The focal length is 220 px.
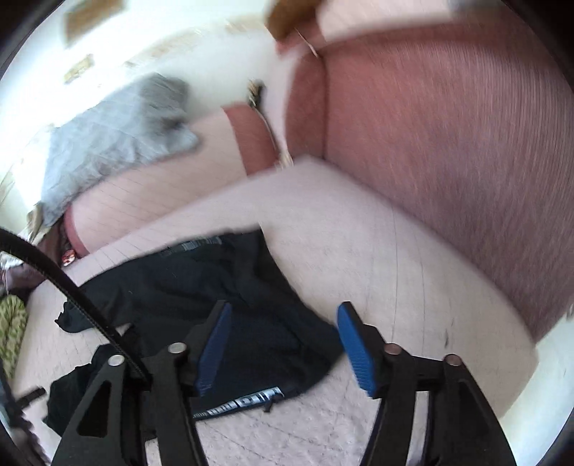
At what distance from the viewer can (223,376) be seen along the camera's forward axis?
0.18m

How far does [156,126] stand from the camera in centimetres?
46.1

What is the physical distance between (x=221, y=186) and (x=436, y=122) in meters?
0.54

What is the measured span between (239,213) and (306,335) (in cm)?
31.7

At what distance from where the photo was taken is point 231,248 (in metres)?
0.34

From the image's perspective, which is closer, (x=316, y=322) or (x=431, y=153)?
(x=316, y=322)

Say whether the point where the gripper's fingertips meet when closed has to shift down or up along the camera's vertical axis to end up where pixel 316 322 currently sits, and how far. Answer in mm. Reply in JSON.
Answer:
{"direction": "down", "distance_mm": 41}

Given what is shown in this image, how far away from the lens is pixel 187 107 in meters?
0.66

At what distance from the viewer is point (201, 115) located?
2.288 feet

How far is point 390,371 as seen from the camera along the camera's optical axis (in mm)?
63

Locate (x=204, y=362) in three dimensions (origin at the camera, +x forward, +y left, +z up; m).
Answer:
(0.069, 0.030, -0.043)

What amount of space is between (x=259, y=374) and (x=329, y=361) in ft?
0.22

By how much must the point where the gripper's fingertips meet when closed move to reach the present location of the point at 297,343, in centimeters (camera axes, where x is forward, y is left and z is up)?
(7.2, -1.2, -5.8)

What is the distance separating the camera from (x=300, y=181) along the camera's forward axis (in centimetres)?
51.2

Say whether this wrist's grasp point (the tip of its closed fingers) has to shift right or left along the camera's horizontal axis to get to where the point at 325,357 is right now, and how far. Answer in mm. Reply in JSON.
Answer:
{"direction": "right", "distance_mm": 38}

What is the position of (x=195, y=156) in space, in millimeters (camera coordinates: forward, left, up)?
(536, 245, 248)

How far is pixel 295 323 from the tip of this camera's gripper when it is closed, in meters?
0.10

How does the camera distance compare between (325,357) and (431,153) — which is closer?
(325,357)

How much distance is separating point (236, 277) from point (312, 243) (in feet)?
0.41

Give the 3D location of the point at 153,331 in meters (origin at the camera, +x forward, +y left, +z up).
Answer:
(0.236, 0.171, -0.111)

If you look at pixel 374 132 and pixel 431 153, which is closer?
pixel 431 153

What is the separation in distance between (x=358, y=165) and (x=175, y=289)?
473mm

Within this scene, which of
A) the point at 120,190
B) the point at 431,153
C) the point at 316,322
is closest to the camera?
the point at 316,322

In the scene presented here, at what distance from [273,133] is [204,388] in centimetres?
66.6

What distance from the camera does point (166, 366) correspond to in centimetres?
6.0

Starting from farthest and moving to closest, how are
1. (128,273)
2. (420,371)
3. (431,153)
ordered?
(128,273) → (431,153) → (420,371)

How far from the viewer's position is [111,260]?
44.2cm
